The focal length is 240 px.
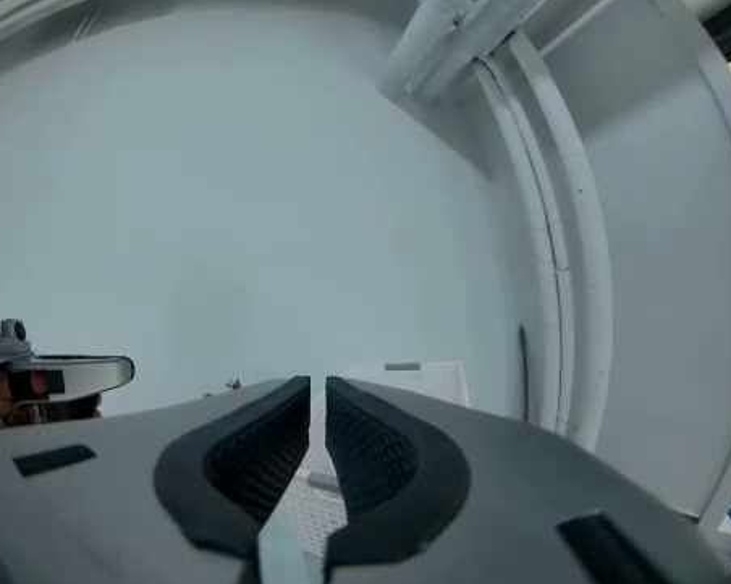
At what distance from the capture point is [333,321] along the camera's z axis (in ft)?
2.819

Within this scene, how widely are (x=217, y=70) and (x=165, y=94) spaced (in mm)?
247

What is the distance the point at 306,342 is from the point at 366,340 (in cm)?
21.9

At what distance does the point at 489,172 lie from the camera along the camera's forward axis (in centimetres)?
117.1

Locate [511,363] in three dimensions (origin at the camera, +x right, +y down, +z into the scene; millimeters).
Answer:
(767, 381, 1237)

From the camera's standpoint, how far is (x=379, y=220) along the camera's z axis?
0.922m

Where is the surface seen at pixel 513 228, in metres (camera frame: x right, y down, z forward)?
(0.754, -0.291, 1.157)

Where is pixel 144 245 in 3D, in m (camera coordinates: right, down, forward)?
(-0.721, -0.134, 0.593)

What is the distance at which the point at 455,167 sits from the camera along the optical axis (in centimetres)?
108.3

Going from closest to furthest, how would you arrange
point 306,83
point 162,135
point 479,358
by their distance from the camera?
1. point 162,135
2. point 306,83
3. point 479,358

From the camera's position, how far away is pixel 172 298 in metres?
0.641

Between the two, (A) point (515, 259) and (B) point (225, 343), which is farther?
(A) point (515, 259)

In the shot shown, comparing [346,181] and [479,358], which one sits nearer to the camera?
[346,181]

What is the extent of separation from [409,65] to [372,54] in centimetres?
36.1

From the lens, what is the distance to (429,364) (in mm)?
562

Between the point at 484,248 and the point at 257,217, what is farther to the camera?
the point at 484,248

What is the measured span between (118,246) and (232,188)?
17.89 inches

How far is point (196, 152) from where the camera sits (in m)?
0.643

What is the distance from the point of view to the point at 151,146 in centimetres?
56.9

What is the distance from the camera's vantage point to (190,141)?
2.063 feet

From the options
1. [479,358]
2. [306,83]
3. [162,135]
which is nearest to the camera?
[162,135]

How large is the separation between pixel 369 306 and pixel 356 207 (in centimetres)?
37.1

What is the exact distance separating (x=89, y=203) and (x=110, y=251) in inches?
8.67
